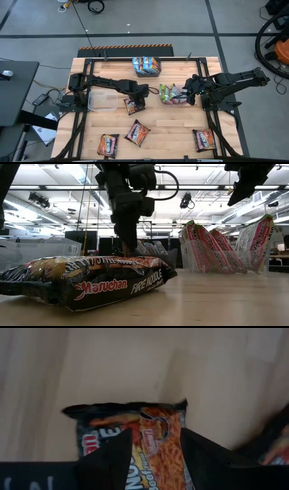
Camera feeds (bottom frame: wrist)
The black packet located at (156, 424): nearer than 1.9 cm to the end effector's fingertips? No
